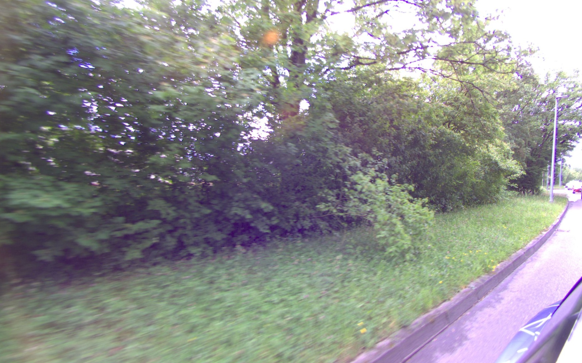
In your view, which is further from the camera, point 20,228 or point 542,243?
point 542,243

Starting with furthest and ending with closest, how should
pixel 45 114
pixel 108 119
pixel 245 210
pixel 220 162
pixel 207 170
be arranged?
pixel 220 162
pixel 207 170
pixel 245 210
pixel 108 119
pixel 45 114

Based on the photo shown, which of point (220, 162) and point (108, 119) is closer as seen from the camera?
point (108, 119)

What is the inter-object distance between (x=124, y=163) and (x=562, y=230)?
1206 centimetres

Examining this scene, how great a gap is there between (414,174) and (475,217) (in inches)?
92.3

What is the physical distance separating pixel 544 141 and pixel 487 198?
18.3 meters

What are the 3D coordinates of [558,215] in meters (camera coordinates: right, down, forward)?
(9.74, 1.21, 11.26)

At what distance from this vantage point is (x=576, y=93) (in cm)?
2489

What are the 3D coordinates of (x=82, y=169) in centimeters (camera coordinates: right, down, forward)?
(-250, -14, 361)

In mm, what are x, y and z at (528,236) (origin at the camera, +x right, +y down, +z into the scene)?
(5453, 1205, 7085)

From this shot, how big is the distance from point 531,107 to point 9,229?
3012 centimetres

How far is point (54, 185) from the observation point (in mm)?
3414

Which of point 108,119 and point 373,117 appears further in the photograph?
point 373,117

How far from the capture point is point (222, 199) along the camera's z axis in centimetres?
597

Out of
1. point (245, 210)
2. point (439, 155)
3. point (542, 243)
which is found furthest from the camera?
point (439, 155)

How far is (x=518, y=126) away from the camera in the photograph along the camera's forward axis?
24658mm

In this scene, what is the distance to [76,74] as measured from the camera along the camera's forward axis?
311 centimetres

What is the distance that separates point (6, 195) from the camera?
9.52 feet

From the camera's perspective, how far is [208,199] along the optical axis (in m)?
5.52

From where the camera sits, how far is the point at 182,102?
3.81m

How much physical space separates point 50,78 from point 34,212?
4.44ft

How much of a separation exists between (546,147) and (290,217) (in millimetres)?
30719

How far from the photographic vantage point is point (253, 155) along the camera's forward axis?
624cm
